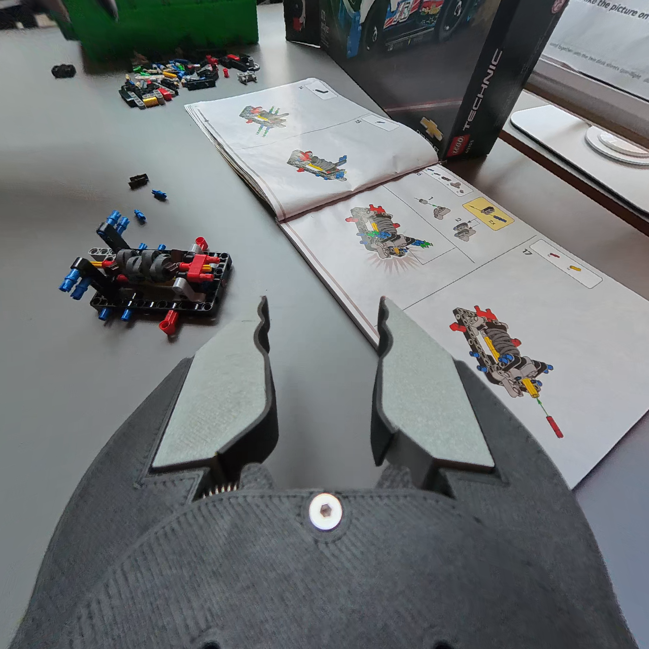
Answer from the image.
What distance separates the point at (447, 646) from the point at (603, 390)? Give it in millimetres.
Around 207 millimetres.
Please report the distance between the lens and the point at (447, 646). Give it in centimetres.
3.7 centimetres, roughly.
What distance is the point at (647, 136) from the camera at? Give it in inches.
Roughly 8.6 inches.
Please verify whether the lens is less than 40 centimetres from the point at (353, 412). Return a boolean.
True
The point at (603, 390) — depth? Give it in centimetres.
17.0 centimetres, roughly.
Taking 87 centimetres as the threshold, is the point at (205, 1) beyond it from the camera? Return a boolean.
False
